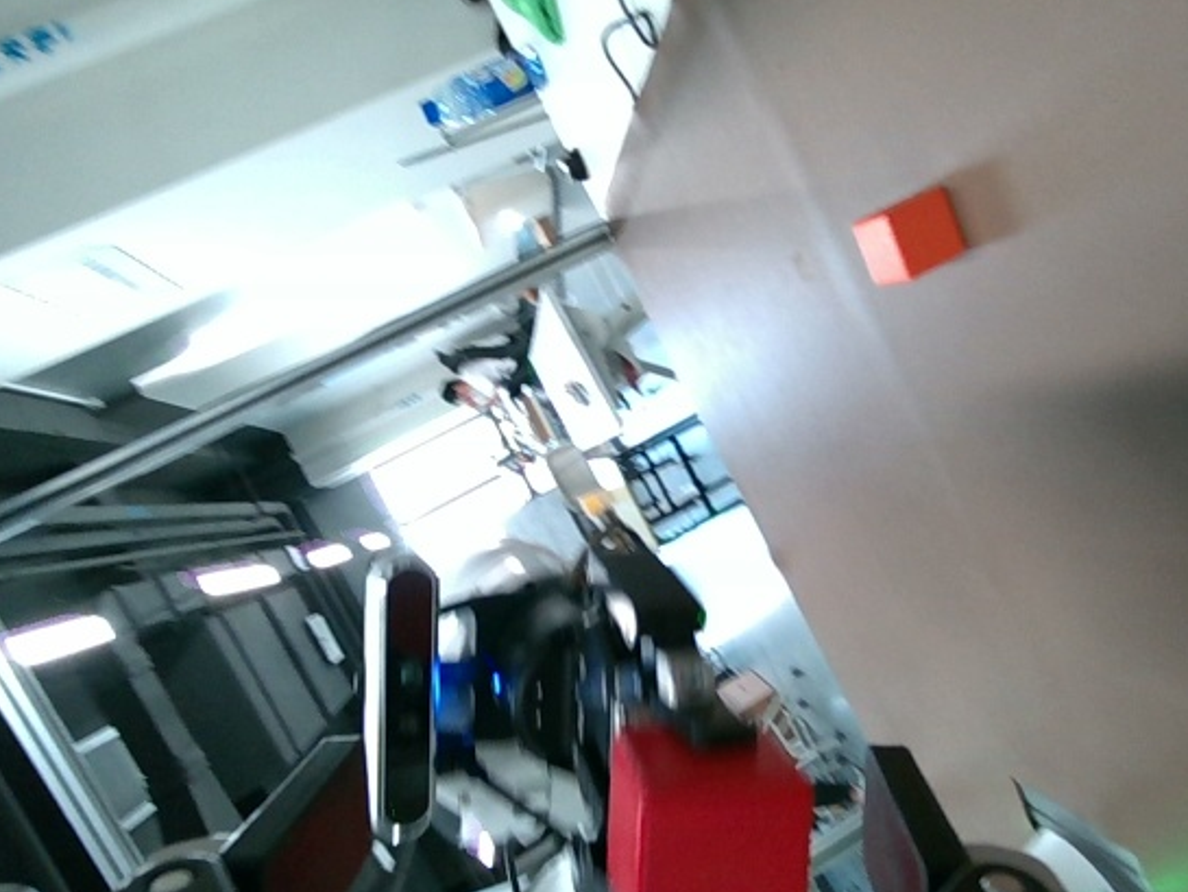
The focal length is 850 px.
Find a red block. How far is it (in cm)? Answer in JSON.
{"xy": [707, 825], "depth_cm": 23.9}
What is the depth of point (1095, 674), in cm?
67.6
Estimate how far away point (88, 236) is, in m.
2.284
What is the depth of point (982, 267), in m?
0.563
